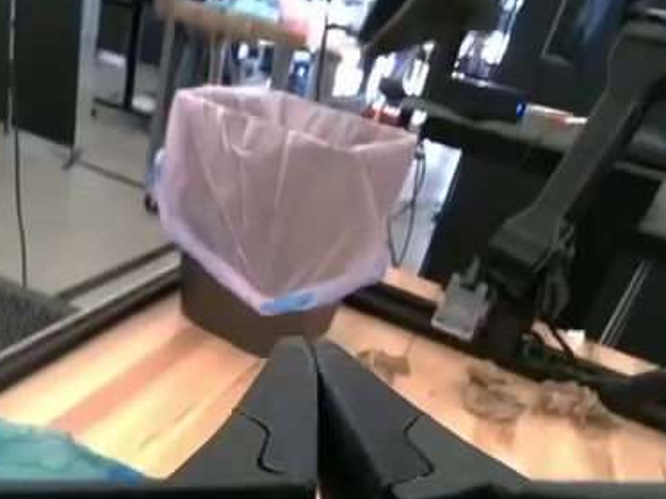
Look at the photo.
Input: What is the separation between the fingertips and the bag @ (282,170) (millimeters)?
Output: 409
